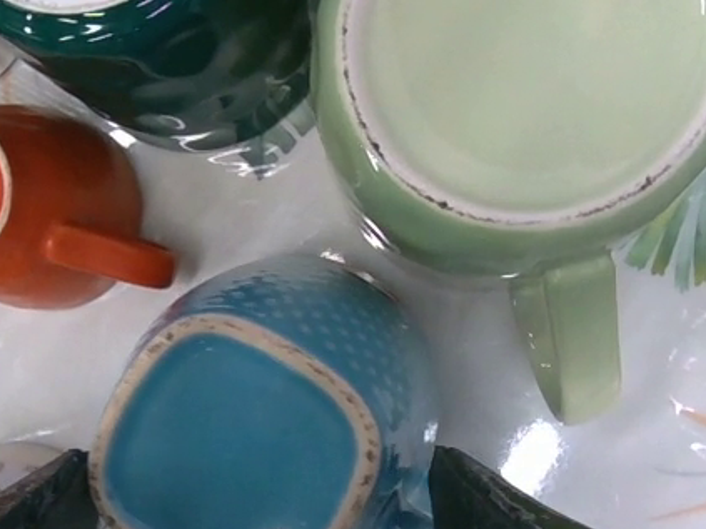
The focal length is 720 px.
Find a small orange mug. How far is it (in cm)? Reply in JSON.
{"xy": [14, 194], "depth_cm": 18.6}
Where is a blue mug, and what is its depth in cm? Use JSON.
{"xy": [264, 451], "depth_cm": 12.7}
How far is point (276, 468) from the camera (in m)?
0.127
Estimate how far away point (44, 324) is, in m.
0.248
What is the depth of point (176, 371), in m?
0.129
